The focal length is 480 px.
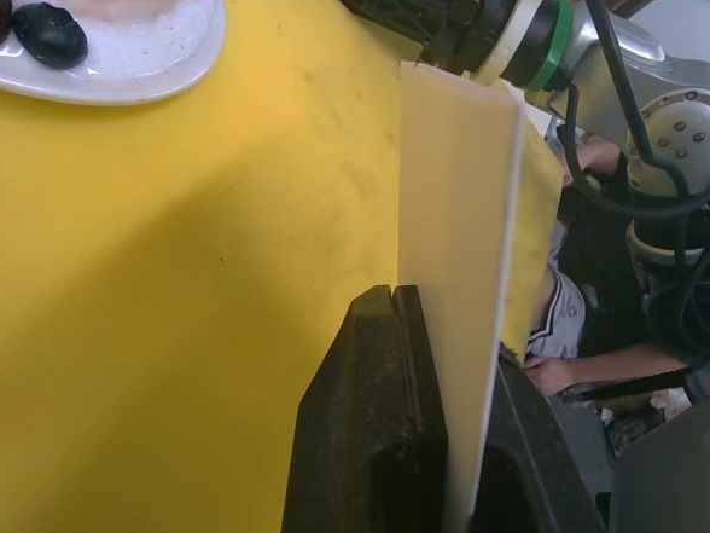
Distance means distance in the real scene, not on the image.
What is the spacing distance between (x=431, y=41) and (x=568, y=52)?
2.52 inches

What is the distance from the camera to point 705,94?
0.203m

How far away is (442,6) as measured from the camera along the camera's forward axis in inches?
8.01

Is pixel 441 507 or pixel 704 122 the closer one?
pixel 441 507

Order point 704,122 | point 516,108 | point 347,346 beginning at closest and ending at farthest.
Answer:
point 516,108
point 347,346
point 704,122

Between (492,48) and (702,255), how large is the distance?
175 millimetres

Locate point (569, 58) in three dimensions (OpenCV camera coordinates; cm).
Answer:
(10.1, -9.8, 22.0)

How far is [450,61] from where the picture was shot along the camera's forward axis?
222mm

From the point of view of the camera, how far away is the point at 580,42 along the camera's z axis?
215 mm

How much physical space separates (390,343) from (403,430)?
1.4 centimetres

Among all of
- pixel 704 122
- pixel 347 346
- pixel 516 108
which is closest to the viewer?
pixel 516 108

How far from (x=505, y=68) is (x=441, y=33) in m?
0.035

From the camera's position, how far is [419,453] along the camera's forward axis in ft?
0.187

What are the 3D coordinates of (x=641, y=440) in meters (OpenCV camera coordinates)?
(0.123, 0.075, 0.202)

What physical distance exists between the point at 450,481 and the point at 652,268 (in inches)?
11.54

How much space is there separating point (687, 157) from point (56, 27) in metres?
0.252

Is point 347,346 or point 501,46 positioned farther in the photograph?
point 501,46

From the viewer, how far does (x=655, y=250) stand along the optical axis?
0.285 meters

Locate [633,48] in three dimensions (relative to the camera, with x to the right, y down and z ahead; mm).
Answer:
(126, -99, 211)

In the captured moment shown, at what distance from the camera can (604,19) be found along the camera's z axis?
173 millimetres

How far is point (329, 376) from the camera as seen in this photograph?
0.218 ft

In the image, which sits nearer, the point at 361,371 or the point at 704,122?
the point at 361,371

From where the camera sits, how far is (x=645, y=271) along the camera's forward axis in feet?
0.988
